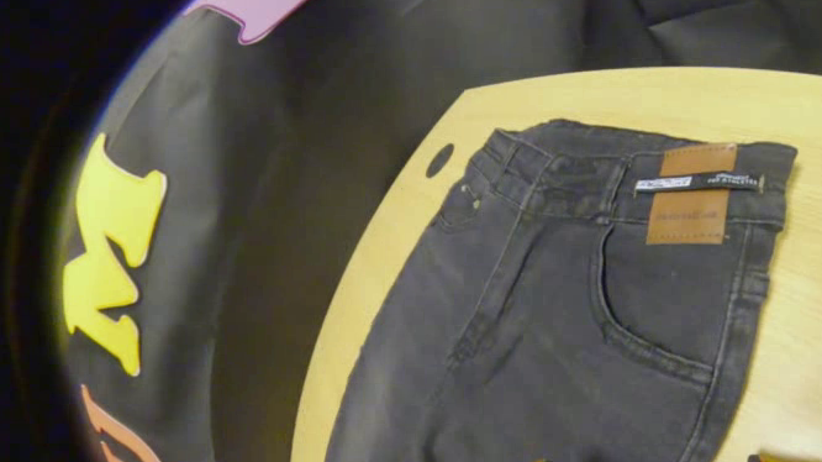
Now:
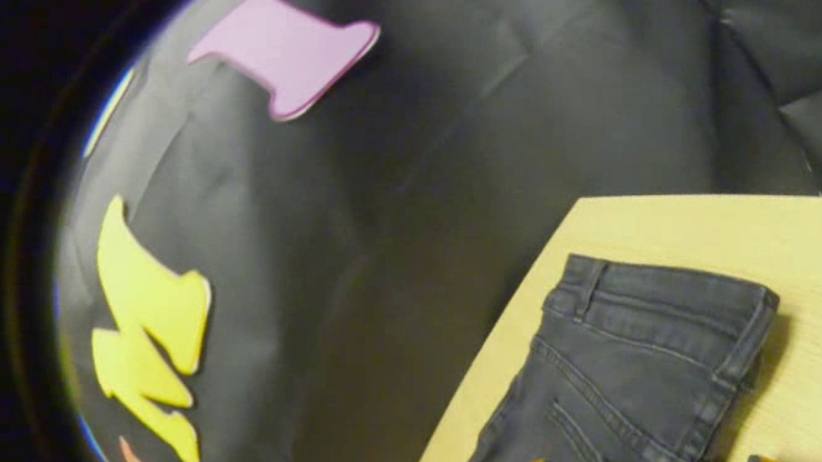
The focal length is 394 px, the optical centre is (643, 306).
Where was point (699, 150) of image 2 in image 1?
[566, 55]
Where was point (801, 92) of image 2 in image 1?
[671, 15]
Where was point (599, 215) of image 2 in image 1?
[483, 101]
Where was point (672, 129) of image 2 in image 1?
[544, 40]
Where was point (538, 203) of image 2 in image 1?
[430, 96]
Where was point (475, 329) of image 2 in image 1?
[373, 197]
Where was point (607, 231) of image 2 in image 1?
[479, 112]
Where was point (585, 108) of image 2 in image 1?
[477, 24]
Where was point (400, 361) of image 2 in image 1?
[314, 226]
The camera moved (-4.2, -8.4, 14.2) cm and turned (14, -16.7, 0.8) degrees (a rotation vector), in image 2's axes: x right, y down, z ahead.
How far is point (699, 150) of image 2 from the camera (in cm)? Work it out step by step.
Match in image 1: (566, 55)
Lens distortion: too large to triangulate
Depth ≈ 50.9 cm
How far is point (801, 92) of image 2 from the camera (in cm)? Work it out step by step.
Match in image 1: (671, 15)
Lens distortion: too large to triangulate
Depth ≈ 53.4 cm
